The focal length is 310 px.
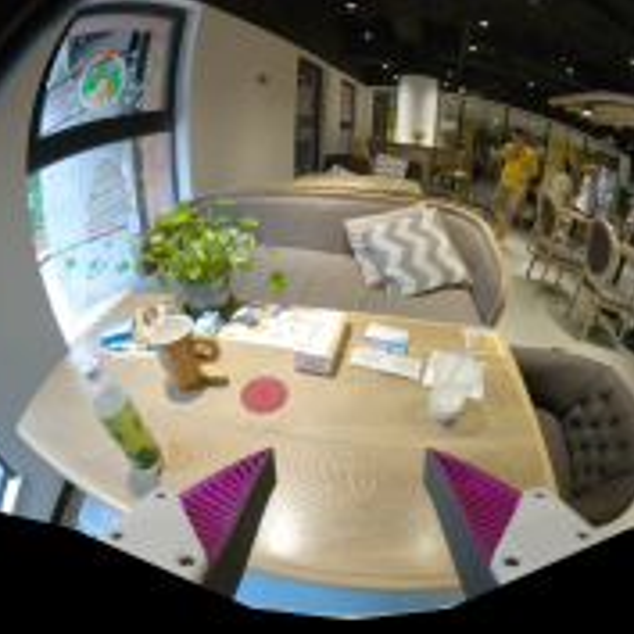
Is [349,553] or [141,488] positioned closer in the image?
[349,553]

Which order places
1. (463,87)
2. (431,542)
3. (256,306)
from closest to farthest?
(431,542)
(256,306)
(463,87)

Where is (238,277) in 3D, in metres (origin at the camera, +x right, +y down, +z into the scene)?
(-0.377, -0.188, 1.450)

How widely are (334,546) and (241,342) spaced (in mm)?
487

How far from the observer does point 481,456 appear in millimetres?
430

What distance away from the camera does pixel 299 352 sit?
1.976ft

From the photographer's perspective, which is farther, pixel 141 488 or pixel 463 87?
pixel 463 87

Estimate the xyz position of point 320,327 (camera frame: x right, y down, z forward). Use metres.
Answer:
(0.007, 0.022, 0.659)

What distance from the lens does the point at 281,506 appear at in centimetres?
38.5

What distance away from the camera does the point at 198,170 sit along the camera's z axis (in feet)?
6.23

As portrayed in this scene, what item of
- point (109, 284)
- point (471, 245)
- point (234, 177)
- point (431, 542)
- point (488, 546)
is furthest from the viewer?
point (234, 177)

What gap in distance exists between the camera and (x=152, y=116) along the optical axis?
1.40 metres

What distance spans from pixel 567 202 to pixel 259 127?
15.080ft

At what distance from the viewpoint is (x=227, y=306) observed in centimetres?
80.7

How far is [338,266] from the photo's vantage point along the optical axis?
152.5 centimetres

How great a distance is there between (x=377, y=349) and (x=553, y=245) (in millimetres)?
2589

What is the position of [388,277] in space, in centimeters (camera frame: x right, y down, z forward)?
(30.7, -17.4, 132.7)

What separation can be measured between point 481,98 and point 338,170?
3.53m

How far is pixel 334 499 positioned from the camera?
392 mm

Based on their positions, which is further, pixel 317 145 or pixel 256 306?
pixel 317 145

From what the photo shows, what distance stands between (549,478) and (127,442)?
2.240 feet

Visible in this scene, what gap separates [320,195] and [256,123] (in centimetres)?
151.1

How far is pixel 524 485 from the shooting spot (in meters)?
0.37
